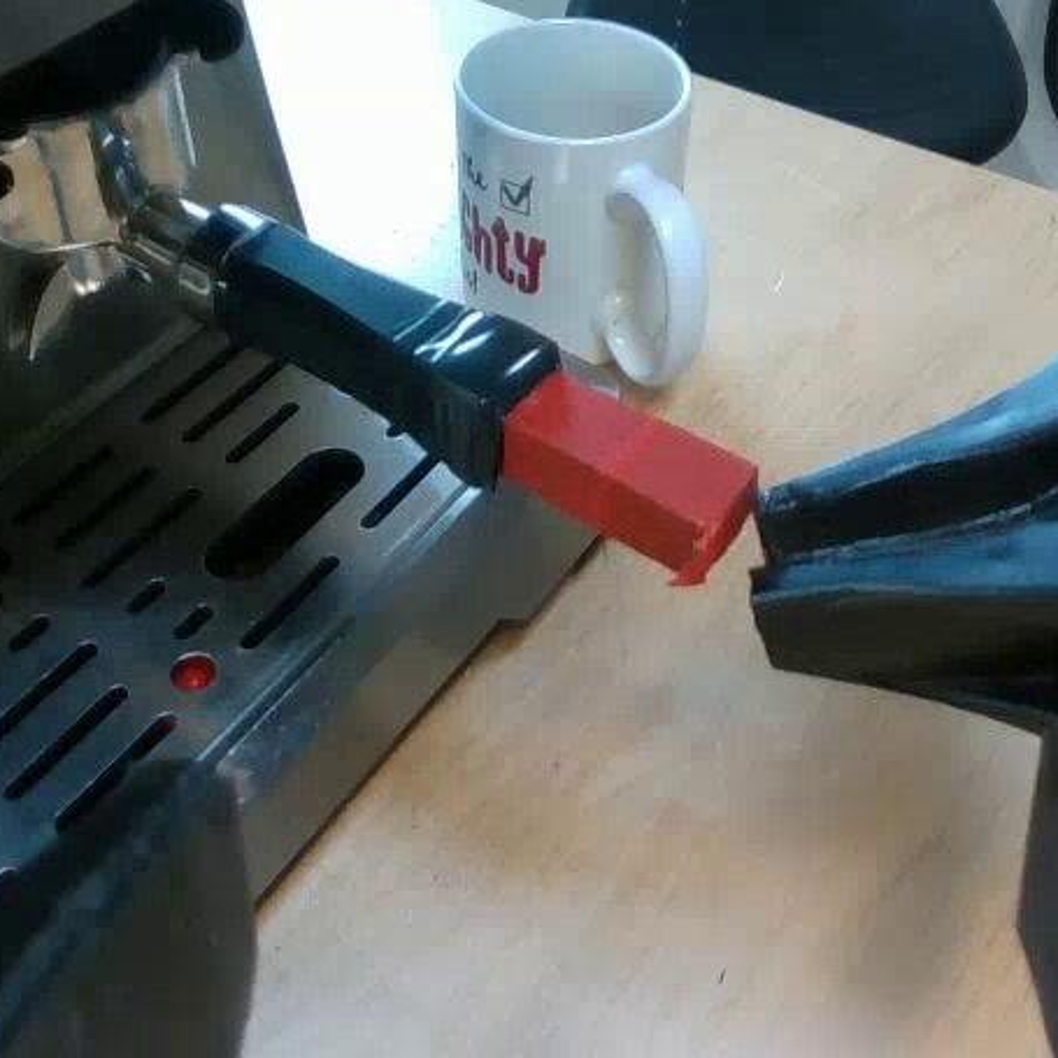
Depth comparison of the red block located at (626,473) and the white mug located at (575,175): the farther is the white mug.
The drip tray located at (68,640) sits 35.2 centimeters from the camera.
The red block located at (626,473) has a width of 2.5 centimeters.
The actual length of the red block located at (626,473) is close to 4.8 centimeters.
